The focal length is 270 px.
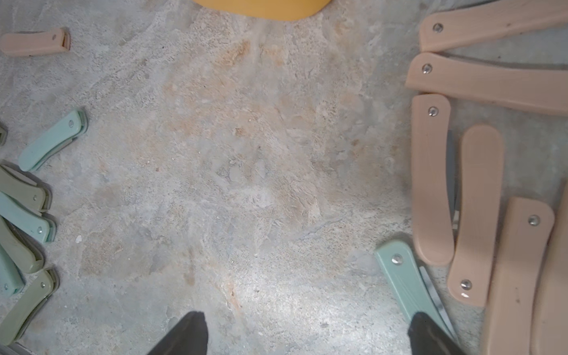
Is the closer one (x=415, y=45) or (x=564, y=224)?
(x=564, y=224)

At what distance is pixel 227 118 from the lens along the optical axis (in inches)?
9.17

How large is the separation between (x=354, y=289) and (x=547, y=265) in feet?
0.369

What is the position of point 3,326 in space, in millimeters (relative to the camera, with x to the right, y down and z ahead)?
(-307, 151, 329)

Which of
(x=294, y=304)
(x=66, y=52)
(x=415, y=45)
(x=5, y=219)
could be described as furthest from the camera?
(x=5, y=219)

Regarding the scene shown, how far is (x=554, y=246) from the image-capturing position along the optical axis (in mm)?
139

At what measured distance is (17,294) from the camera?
335mm

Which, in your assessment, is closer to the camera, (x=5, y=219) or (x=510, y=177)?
(x=510, y=177)

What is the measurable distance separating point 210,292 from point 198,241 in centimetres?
4.2

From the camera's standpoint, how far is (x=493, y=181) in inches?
5.84

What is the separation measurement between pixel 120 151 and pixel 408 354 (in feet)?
0.976

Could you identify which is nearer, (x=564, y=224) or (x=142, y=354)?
(x=564, y=224)

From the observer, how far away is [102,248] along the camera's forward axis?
0.289 meters

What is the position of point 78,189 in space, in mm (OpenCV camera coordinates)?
(-215, 11, 305)

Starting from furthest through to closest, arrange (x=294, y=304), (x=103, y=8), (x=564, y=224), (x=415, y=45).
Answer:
(x=103, y=8)
(x=294, y=304)
(x=415, y=45)
(x=564, y=224)

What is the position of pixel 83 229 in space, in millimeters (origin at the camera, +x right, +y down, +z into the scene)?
(-205, 49, 300)

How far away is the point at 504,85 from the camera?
0.147 meters

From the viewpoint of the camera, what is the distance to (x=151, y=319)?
0.858 feet

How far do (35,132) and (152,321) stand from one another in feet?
0.822

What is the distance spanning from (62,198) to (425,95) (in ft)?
1.206

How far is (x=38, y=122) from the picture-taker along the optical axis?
1.095 ft

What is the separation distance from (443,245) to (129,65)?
0.311 metres

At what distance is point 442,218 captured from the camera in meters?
0.160
